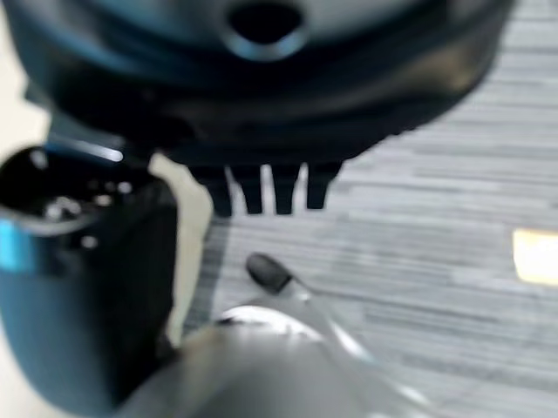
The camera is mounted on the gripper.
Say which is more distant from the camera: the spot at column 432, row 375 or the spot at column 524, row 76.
The spot at column 524, row 76

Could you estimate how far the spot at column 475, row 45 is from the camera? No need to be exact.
5 centimeters

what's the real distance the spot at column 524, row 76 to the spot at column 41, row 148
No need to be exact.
98 centimeters

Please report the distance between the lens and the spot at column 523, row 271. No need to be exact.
55 centimeters

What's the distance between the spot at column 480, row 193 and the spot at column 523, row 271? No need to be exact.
19 centimeters

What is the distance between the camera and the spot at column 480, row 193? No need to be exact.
61 centimeters

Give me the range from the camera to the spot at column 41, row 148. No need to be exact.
8 centimeters

